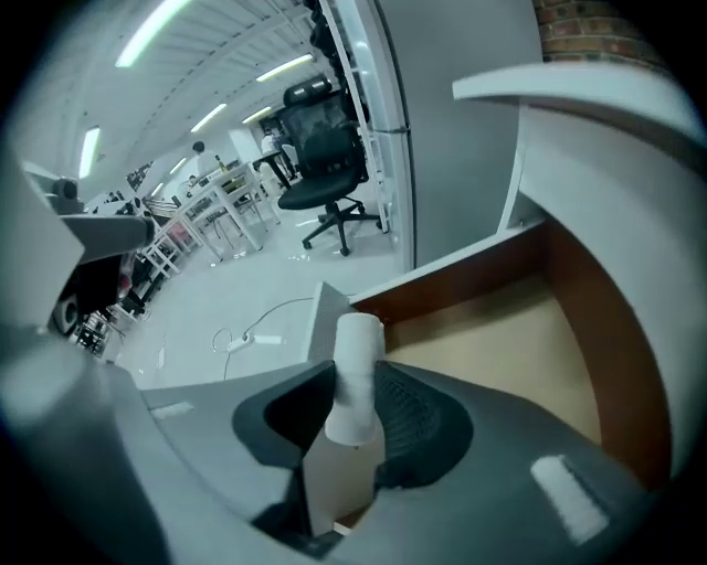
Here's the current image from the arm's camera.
| the white cylinder @ [359, 352] distance from viewpoint | 106 mm |
| the surface at [398, 264] camera distance | 954 mm |
| extra depth of the surface at [210, 365] over the surface at [430, 159] | 408 mm |
| the surface at [446, 366] distance to camera | 197 mm |
| Euclidean the white cylinder @ [359, 352]–the surface at [368, 258] | 964 mm |
